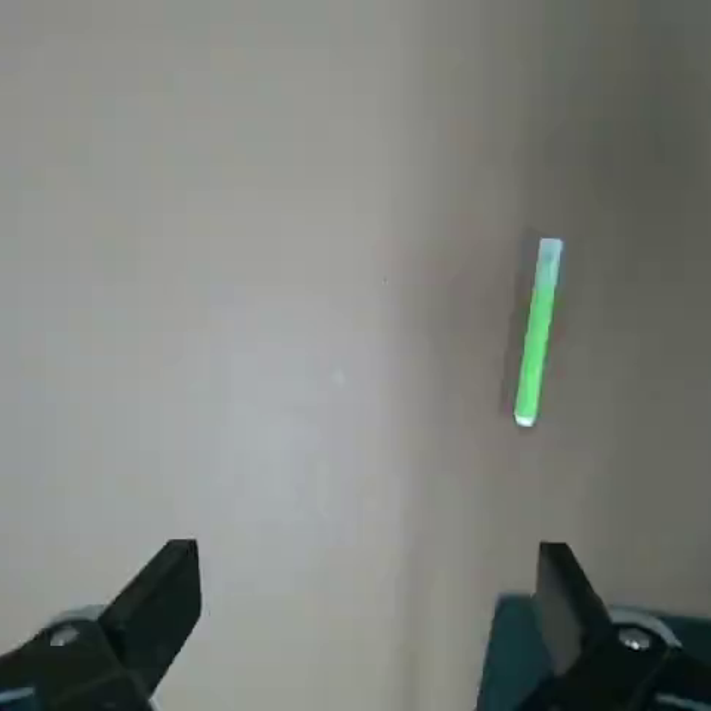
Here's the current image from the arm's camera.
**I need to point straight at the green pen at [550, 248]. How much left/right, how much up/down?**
0.107 metres right and 0.099 metres up

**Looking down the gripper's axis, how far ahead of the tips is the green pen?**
0.261 metres

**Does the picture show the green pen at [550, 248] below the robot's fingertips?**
no

